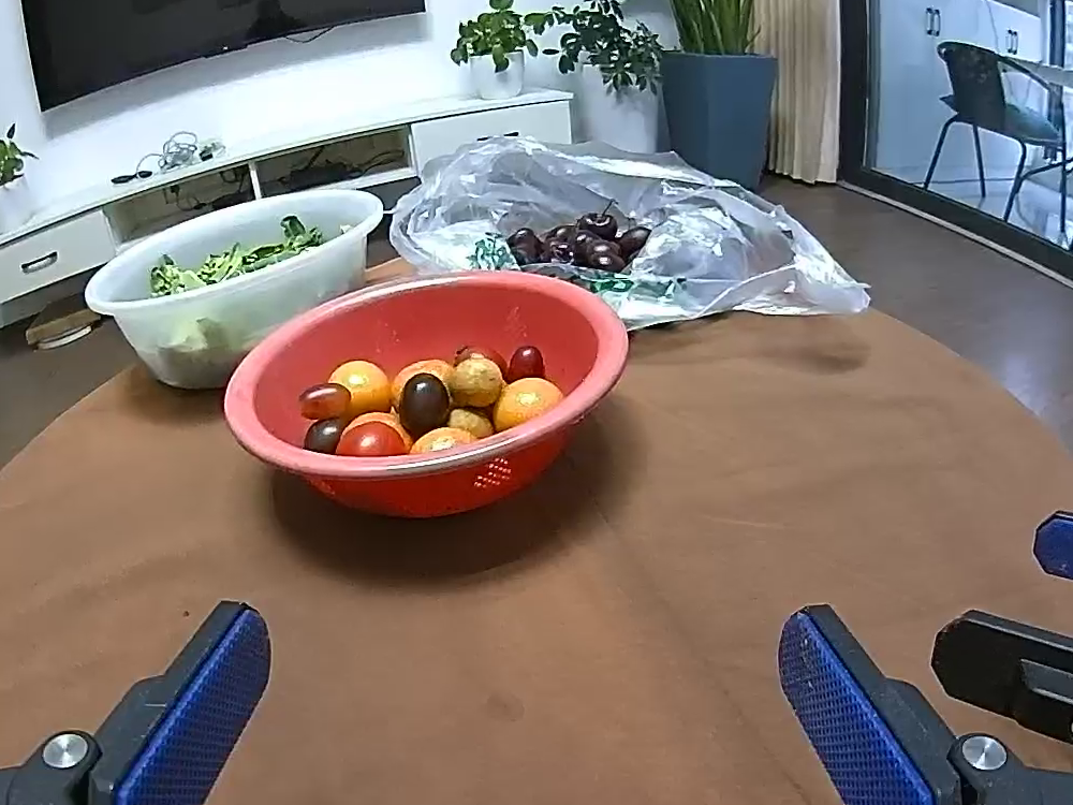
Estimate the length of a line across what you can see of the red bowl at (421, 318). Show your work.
True span ≈ 17.7 cm
Edge pixels: (228, 425), (622, 368)
Span in pixels = √((622 − 228)² + (425 − 368)²) = 398 px
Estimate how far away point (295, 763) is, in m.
0.201
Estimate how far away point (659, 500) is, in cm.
30.0
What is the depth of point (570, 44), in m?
1.976
